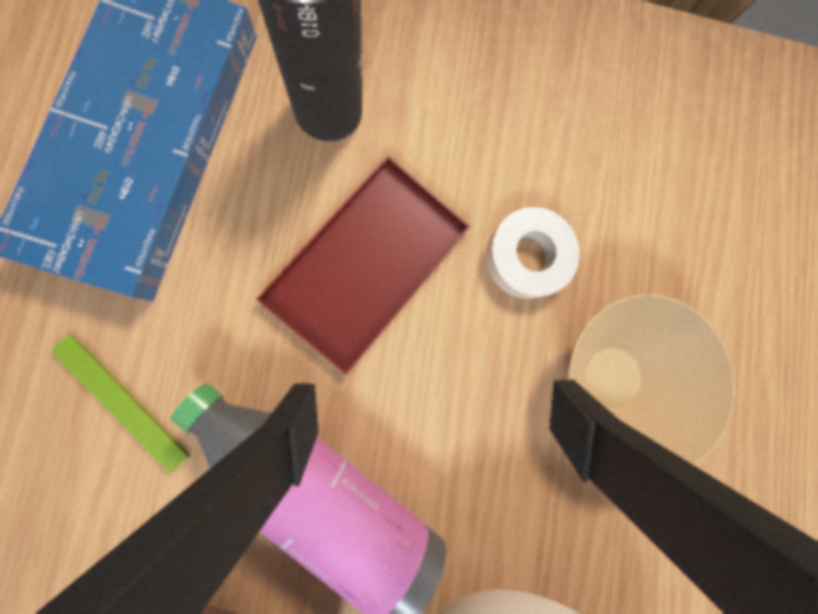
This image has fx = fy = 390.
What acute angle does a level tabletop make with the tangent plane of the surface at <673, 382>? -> 49°
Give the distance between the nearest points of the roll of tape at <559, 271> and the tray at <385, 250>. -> 0.018 m
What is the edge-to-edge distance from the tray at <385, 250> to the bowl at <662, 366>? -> 0.109 m
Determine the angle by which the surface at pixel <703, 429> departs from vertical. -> 37°
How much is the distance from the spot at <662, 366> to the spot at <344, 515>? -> 0.256 m
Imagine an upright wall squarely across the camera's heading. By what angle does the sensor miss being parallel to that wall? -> 82°
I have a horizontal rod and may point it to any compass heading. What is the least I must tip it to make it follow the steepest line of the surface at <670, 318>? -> 52°
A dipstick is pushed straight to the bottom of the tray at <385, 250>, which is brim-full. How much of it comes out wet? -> 0.009 m
